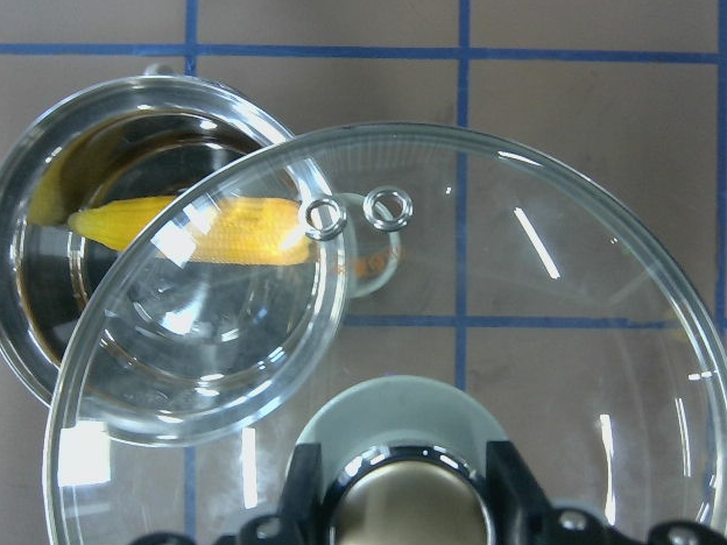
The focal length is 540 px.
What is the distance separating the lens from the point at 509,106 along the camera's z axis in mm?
475

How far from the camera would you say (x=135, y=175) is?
1.386 ft

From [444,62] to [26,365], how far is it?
40.0 centimetres

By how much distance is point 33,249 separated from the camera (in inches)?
14.64

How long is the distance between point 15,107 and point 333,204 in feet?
1.32

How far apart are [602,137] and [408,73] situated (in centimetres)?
18.2

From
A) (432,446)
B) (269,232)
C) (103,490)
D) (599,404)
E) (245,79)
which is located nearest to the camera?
(432,446)

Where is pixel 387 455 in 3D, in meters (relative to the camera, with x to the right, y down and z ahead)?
(0.006, 0.046, 0.136)

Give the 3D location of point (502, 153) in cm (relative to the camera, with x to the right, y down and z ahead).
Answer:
(5.0, -4.3, 19.2)

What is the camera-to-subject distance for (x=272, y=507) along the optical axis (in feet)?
0.97

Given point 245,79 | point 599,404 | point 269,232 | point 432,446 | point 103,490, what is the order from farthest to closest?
point 245,79 → point 599,404 → point 269,232 → point 103,490 → point 432,446

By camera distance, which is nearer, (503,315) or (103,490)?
(103,490)

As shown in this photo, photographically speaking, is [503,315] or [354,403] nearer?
[354,403]

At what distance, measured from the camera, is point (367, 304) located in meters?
0.47

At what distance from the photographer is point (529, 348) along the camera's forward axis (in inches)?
18.59

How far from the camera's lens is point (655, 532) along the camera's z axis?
104 mm

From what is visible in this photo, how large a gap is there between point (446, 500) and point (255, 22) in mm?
452

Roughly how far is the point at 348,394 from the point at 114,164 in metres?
0.33

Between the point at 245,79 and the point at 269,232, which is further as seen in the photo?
the point at 245,79

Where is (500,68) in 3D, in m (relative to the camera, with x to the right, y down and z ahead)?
(0.121, -0.181, 0.474)

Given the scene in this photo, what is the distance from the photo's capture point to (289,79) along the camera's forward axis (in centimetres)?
47.3

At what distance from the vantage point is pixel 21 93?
0.47 metres
